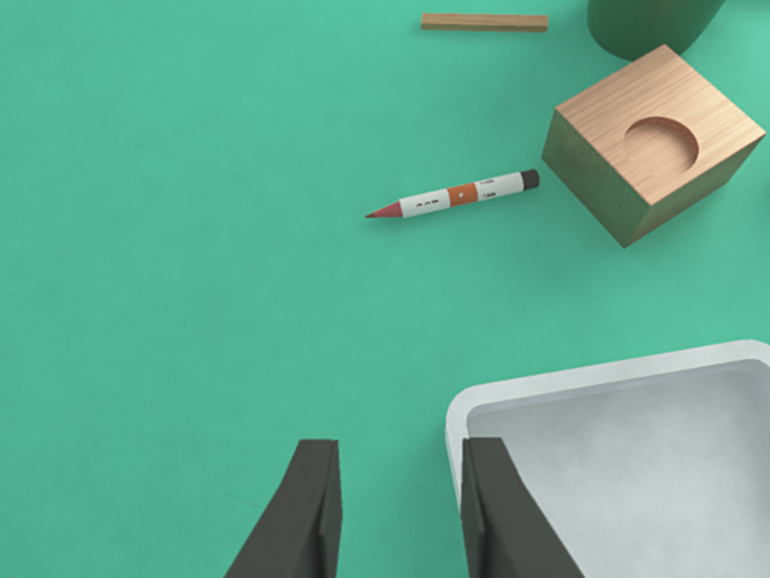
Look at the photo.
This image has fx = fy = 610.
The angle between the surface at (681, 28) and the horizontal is 84 degrees.
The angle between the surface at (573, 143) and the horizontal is 90 degrees.
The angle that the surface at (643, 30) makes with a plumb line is 7 degrees.
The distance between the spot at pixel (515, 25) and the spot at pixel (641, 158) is 13.9 cm.
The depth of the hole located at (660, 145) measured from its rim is 0.5 cm.
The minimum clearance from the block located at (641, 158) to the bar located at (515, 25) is 7.3 cm.
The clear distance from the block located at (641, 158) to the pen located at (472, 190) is 1.1 cm.
